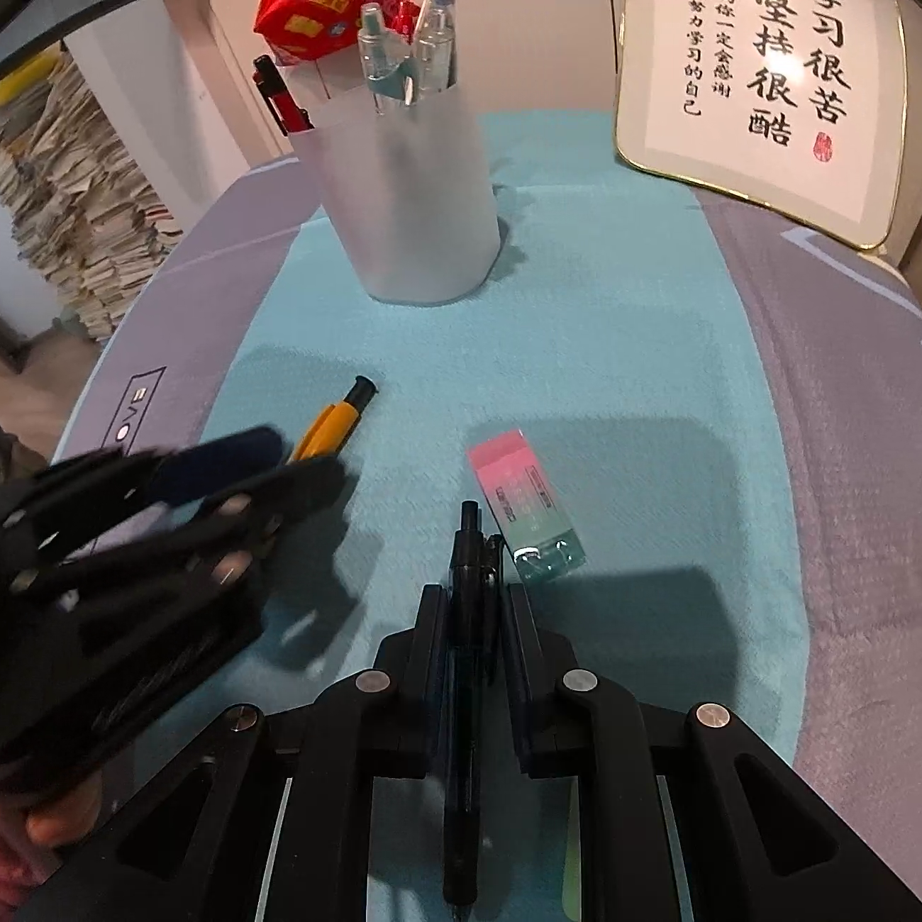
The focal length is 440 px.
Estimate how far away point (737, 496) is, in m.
0.126
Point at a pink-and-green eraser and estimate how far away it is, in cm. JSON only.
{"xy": [526, 508], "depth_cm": 13.0}
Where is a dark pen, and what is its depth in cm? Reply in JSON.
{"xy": [469, 625], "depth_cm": 11.4}
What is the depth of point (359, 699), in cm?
7.1
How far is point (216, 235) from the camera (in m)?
0.275
